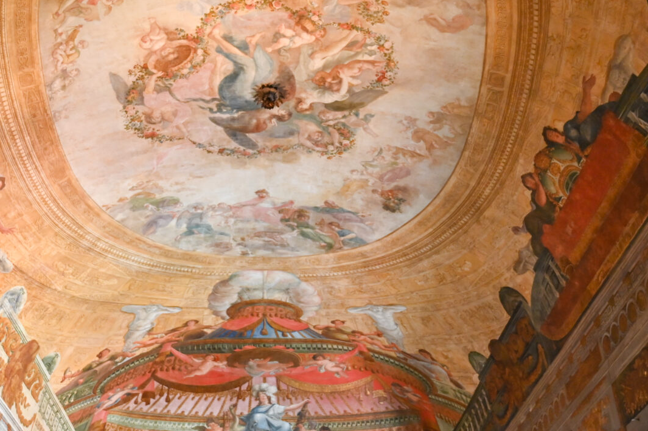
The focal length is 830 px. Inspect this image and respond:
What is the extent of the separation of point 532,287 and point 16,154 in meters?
6.57

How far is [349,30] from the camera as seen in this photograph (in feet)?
29.0

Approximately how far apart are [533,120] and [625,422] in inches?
128

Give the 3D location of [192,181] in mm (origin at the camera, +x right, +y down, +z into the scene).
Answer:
(-1703, -439, 10652)

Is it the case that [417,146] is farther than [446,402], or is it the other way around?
[446,402]

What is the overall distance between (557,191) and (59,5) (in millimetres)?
5623

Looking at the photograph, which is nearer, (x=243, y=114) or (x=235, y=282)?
(x=243, y=114)

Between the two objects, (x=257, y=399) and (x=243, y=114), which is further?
(x=257, y=399)

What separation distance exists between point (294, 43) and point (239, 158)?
200 centimetres

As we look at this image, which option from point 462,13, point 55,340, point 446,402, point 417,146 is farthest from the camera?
point 446,402

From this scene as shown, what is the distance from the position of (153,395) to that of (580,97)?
33.8 ft

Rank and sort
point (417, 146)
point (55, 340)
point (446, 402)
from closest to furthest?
1. point (417, 146)
2. point (55, 340)
3. point (446, 402)

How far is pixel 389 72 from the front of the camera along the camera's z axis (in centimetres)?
926

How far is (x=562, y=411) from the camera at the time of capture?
1037 centimetres

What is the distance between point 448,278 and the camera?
1214 cm

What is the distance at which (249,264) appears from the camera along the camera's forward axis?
12.5m

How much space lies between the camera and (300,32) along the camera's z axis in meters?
8.84

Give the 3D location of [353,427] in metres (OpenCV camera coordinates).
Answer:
(0.58, 4.17, 16.26)

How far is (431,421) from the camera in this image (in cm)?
1612

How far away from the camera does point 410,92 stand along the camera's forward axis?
9.46 m

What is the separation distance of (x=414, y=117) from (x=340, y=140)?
996 millimetres

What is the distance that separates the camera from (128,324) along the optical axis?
1324cm

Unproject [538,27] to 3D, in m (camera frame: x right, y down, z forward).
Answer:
(2.05, -1.81, 8.17)
